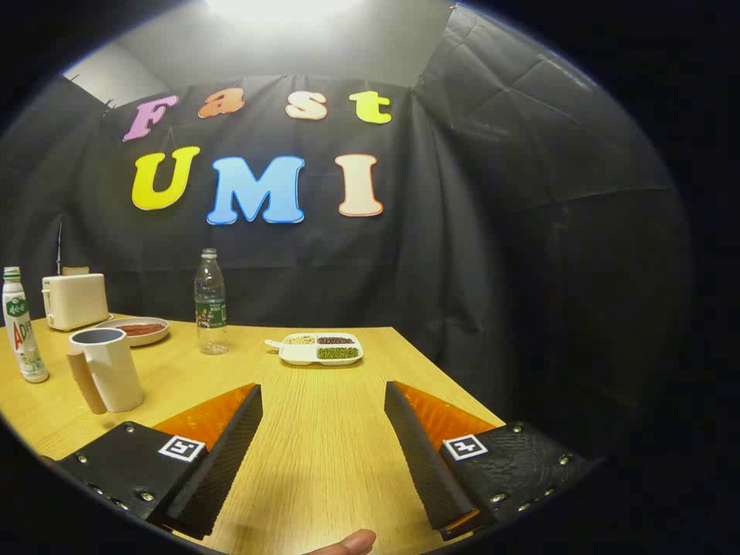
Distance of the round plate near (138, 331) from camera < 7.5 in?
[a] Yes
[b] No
b
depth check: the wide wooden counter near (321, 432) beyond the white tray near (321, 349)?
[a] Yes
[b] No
b
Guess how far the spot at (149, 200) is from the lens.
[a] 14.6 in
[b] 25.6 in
b
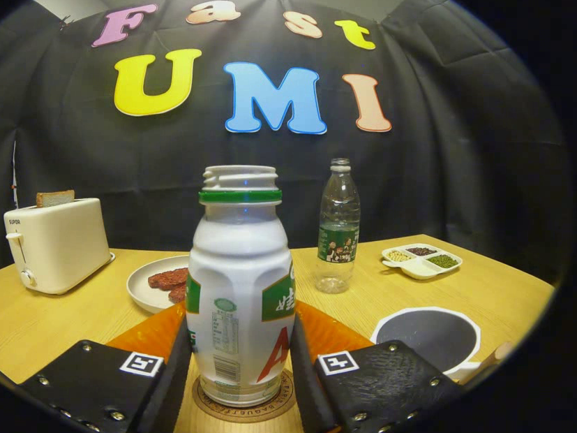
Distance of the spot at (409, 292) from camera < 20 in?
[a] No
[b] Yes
b
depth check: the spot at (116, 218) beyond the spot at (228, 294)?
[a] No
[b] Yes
b
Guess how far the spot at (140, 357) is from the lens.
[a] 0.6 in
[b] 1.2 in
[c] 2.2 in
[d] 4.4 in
c
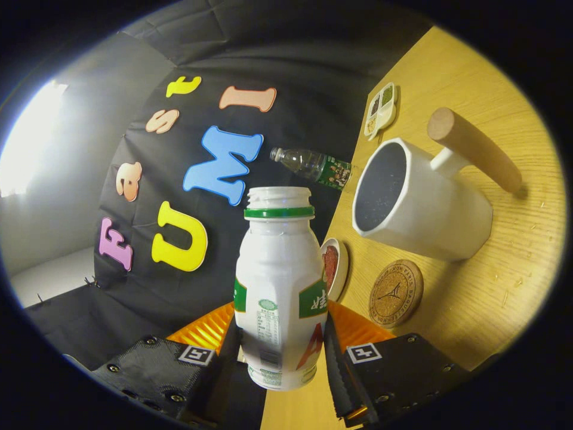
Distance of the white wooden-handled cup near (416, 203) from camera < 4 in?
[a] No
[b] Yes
b
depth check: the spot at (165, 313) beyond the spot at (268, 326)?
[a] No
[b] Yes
b
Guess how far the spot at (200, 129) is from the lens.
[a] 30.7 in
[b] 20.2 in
a
